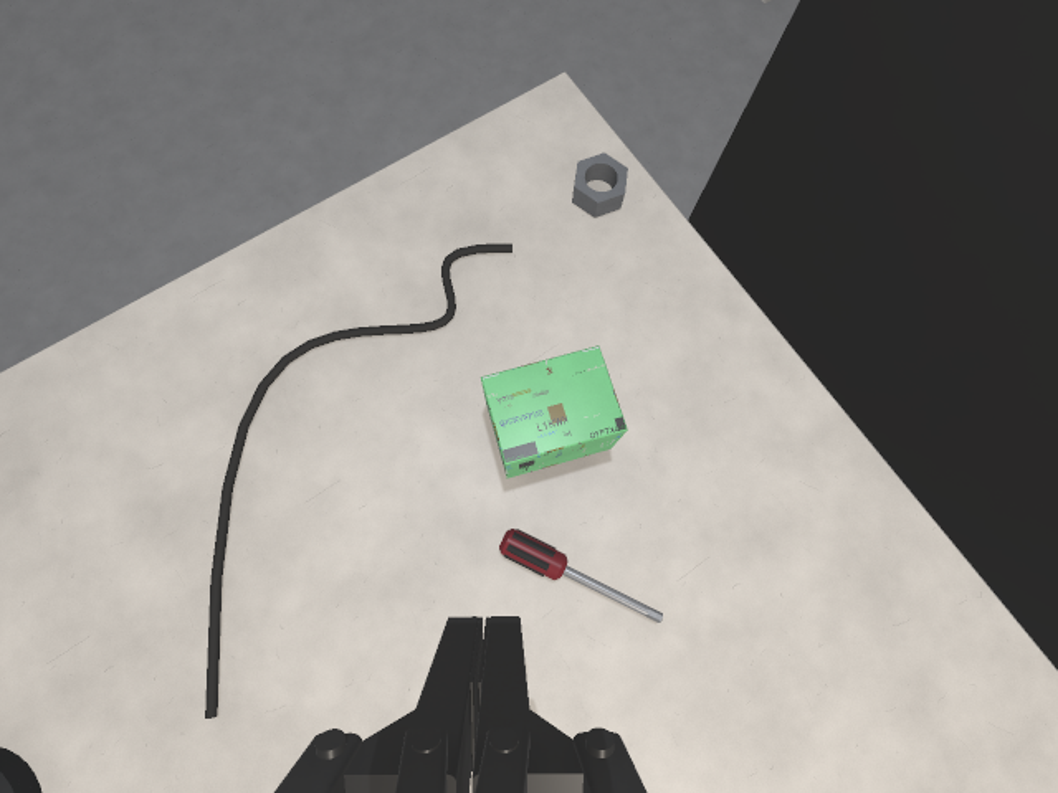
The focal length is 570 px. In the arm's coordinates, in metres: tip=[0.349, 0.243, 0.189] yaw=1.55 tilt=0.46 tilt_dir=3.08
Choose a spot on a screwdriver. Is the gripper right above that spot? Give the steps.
Screwdriver: pixel (557, 565)
Spot straight below the gripper: (506, 588)
Error right in the picture ≈ 0.033 m
Error up in the picture ≈ 0.015 m
Picture right, in the arm's axes = (cos(yaw), sin(yaw)) = (cos(1.55), sin(1.55)) = (0.021, 1.000)
Picture up, in the arm's axes = (-sin(yaw), cos(yaw)) = (-1.000, 0.021)
Move = error right × picture right + error up × picture up = 0.033 × (0.021, 1.000) + 0.015 × (-1.000, 0.021) = (-0.014, 0.033) m
Target = tip + move = (0.349, 0.243) + (-0.014, 0.033) = (0.335, 0.276) m
Length of the move = √((-0.014)² + 0.033²) = 0.036 m
Lined up (within 0.02 m)? 0.036 ≥ 0.02, so no
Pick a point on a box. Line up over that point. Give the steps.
Box: pixel (552, 410)
Spot straight below the gripper: (506, 588)
Error right in the picture ≈ 0.029 m
Error up in the picture ≈ 0.104 m
Picture right, in the arm's axes = (cos(yaw), sin(yaw)) = (cos(1.55), sin(1.55)) = (0.021, 1.000)
Picture up, in the arm's axes = (-sin(yaw), cos(yaw)) = (-1.000, 0.021)
Move = error right × picture right + error up × picture up = 0.029 × (0.021, 1.000) + 0.104 × (-1.000, 0.021) = (-0.103, 0.031) m
Target = tip + move = (0.349, 0.243) + (-0.103, 0.031) = (0.246, 0.274) m
Length of the move = √((-0.103)² + 0.031²) = 0.108 m
Lined up before moving (within 0.02 m)? 0.108 ≥ 0.02, so no
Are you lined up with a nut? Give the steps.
Nut: pixel (604, 174)
Spot straight below the gripper: (506, 588)
Error right in the picture ≈ 0.075 m
Error up in the picture ≈ 0.307 m
Picture right, in the arm's axes = (cos(yaw), sin(yaw)) = (cos(1.55), sin(1.55)) = (0.021, 1.000)
Picture up, in the arm's axes = (-sin(yaw), cos(yaw)) = (-1.000, 0.021)
Move = error right × picture right + error up × picture up = 0.075 × (0.021, 1.000) + 0.307 × (-1.000, 0.021) = (-0.305, 0.081) m
Target = tip + move = (0.349, 0.243) + (-0.305, 0.081) = (0.044, 0.324) m
Length of the move = √((-0.305)² + 0.081²) = 0.316 m
Lined up (within 0.02 m)? 0.316 ≥ 0.02, so no
